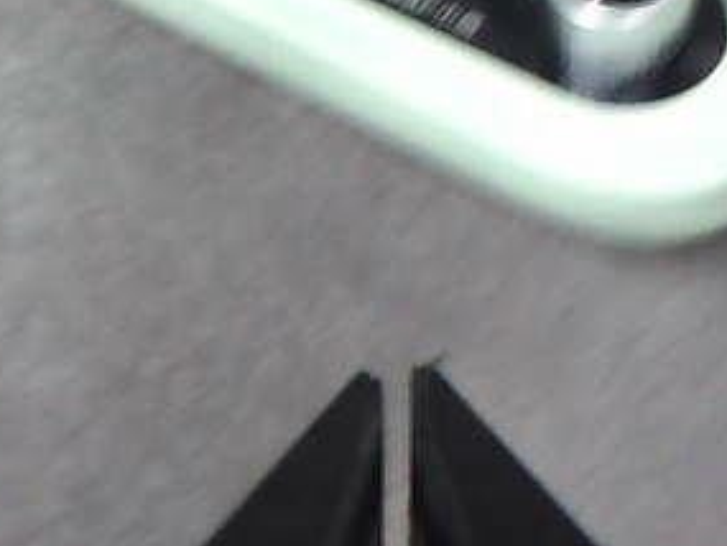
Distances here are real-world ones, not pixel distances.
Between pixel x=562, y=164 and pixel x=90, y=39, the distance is eighteen centimetres.
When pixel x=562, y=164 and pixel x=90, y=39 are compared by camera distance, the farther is pixel x=90, y=39.
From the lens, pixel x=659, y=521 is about twenty-seven centimetres away.
